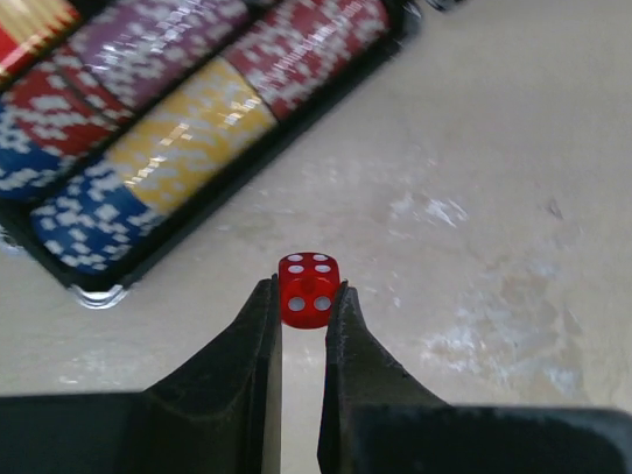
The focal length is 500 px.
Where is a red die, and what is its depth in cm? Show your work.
Pixel: (308, 269)
Edges: (280, 291), (337, 291)
Size in pixels = 337 − 280 = 57 px
Physical size ≈ 1.5 cm
Distance = focal length × physical size ÷ size in pixels = 500 × 1.5 ÷ 57 = 13.2 cm
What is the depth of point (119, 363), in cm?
26.4
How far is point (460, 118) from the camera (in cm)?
27.9
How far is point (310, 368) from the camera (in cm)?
8.5
